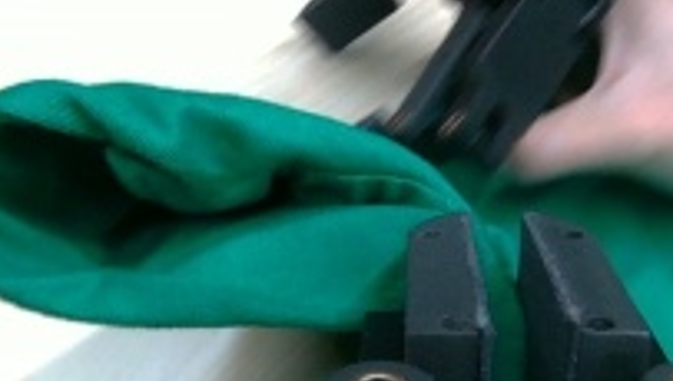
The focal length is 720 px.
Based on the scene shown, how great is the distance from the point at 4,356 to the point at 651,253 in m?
0.20

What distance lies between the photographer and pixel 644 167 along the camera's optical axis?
0.757ft

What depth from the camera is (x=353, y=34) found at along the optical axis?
1.046 feet

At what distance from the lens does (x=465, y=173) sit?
253 millimetres

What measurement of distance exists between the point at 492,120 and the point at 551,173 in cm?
3.2

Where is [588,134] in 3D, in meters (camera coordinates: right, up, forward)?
(0.082, 0.018, 0.227)

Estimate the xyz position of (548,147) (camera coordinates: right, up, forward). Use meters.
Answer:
(0.070, 0.014, 0.230)

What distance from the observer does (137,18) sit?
12.86 inches

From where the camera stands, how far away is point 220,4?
13.39 inches

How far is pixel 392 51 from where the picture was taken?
32.8cm

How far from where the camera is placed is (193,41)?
1.046 feet

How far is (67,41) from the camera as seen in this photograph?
1.019 feet

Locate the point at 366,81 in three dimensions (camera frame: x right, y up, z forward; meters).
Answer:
(0.014, 0.046, 0.310)

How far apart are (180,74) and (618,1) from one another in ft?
0.56

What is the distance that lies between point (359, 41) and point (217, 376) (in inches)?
7.01

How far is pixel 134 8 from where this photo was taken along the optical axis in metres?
0.33
